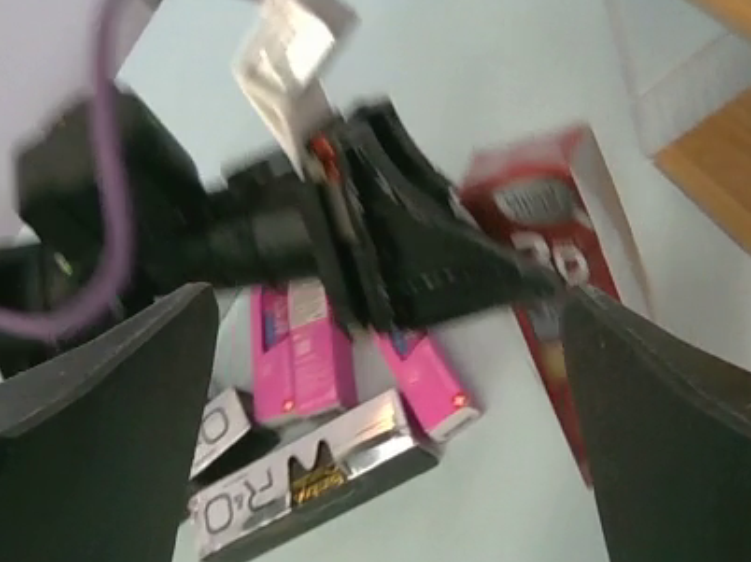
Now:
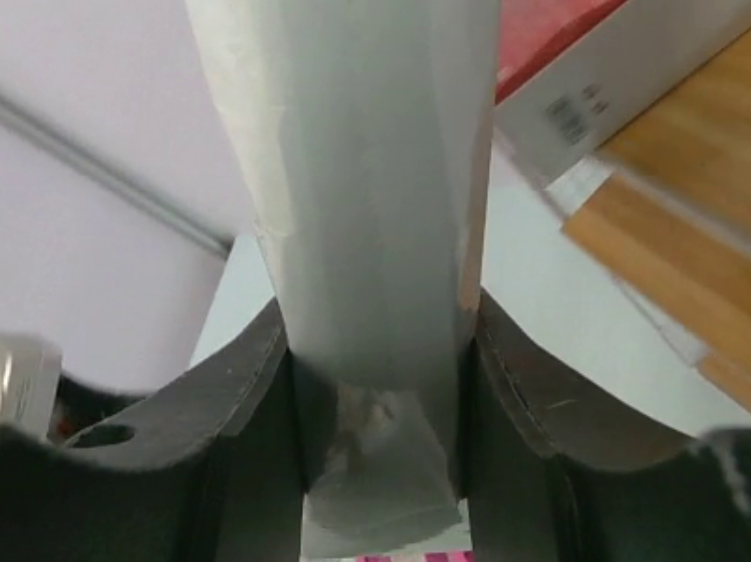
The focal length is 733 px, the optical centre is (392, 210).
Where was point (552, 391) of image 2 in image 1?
on the gripper
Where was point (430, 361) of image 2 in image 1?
moved
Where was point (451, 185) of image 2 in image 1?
moved
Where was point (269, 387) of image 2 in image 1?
on the gripper
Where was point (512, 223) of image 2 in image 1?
[483, 2]
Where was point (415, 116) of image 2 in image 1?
moved
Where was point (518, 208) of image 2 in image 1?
out of view
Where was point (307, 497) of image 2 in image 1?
on the gripper
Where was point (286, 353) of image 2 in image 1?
on the gripper
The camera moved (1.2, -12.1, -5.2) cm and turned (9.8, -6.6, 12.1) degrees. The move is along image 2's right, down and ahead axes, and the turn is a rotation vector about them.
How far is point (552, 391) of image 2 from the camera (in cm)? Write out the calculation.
Match in image 1: it moves with the camera, so can't triangulate
Estimated depth: about 8.8 cm
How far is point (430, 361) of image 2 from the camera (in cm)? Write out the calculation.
Match in image 1: it moved, so can't triangulate
Estimated depth: about 11.1 cm
